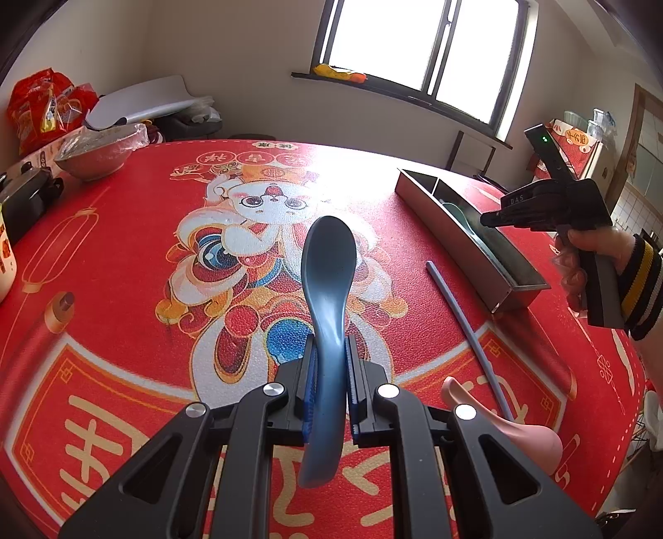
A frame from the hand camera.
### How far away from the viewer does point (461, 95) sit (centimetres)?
120.8 centimetres

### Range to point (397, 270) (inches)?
9.5 inches

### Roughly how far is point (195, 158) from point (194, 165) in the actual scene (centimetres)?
4.1 centimetres

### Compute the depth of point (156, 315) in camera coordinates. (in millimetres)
150 millimetres

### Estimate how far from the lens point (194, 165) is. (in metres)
0.354 metres

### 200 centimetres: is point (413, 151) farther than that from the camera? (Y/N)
N

